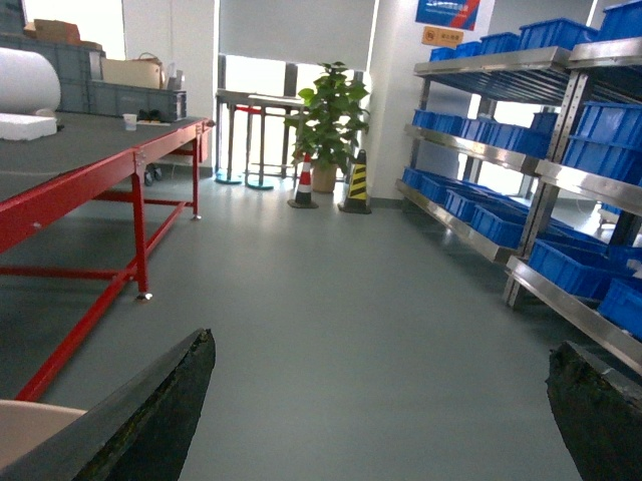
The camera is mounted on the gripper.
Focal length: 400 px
**How far does pixel (71, 431) lie from the point of view of this shot?**
approximately 0.07 meters

**How far does pixel (597, 171) lie from the point of view of this shot?**
approximately 1.83 meters

**How far does pixel (578, 265) lie from the point of view of this shot?**
approximately 1.89 meters

**How far does pixel (540, 60) lie from the point of view of this shot?**
approximately 2.17 meters

**How far does pixel (205, 376) lie from the point of view of this shot?**
approximately 0.10 meters

